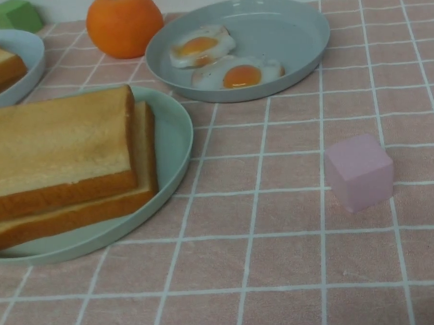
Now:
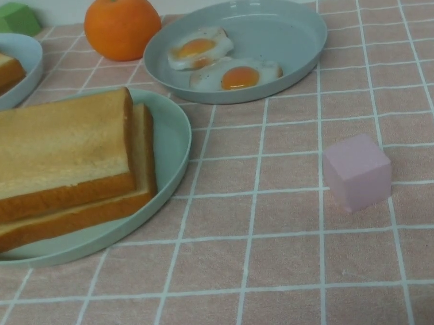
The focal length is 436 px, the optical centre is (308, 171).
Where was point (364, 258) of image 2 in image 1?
[365, 259]
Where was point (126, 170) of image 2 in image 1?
[127, 168]
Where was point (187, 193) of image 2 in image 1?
[188, 191]
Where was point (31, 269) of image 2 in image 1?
[31, 267]
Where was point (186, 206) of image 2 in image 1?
[187, 205]
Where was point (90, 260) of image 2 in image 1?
[91, 258]
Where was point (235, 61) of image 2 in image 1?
[237, 60]
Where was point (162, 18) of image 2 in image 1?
[164, 15]
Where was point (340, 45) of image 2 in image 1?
[343, 44]
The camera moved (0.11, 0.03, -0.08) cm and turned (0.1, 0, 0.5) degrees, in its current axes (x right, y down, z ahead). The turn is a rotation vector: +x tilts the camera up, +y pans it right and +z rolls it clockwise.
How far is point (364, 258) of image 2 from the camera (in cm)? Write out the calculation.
Same point in image 1: (365, 259)
Lens distortion: small
Corrected for the turn = (365, 259) rotated by (-0.1, 0, -0.5) degrees = (366, 259)
Disparity in x = 366 - 364 = 2 px, too small to triangulate
Estimated depth ≈ 26.9 cm
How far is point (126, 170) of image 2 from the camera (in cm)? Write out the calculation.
Same point in image 1: (127, 168)
Lens distortion: small
Corrected for the turn = (127, 168) rotated by (-0.1, 0, -0.5) degrees = (127, 170)
Disparity in x = 127 - 126 = 1 px, too small to triangulate
Estimated depth ≈ 28.2 cm
